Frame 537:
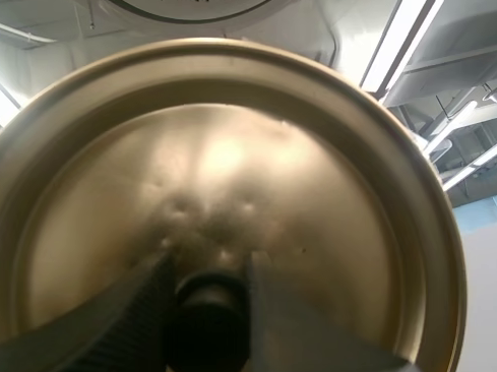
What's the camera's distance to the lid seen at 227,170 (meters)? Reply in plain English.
The depth is 0.14 meters.

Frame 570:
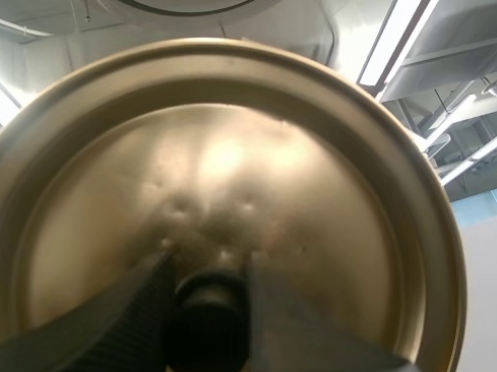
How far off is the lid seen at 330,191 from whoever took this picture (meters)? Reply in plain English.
Roughly 0.15 meters.

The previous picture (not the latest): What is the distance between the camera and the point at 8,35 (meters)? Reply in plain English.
2.06 meters.

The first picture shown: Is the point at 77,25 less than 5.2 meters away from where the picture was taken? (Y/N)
Y

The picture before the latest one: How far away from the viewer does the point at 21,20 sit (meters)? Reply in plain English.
Roughly 2.05 meters from the viewpoint.

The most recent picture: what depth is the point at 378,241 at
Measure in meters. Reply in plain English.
It's about 0.15 meters away.

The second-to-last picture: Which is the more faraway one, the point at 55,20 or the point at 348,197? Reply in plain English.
The point at 55,20, it's more distant.

